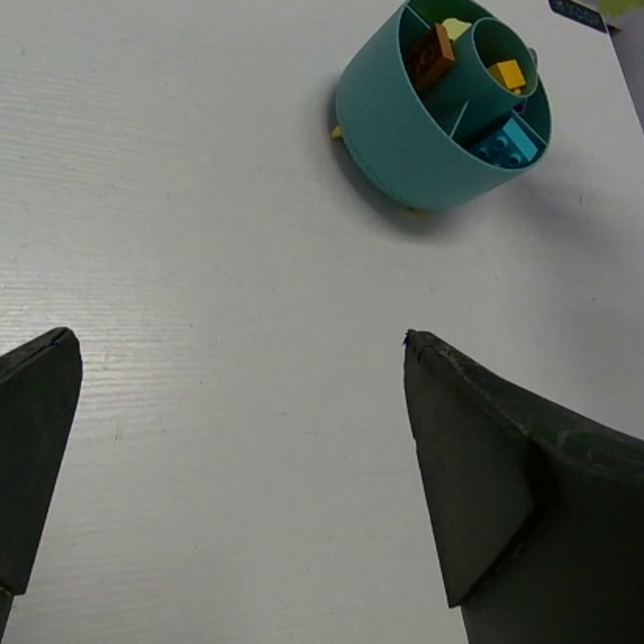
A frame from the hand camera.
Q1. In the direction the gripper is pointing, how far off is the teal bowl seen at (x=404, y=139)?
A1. 259 mm.

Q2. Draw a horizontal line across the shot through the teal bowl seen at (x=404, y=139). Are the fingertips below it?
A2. Yes.

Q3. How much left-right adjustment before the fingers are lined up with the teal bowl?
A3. 102 mm right.

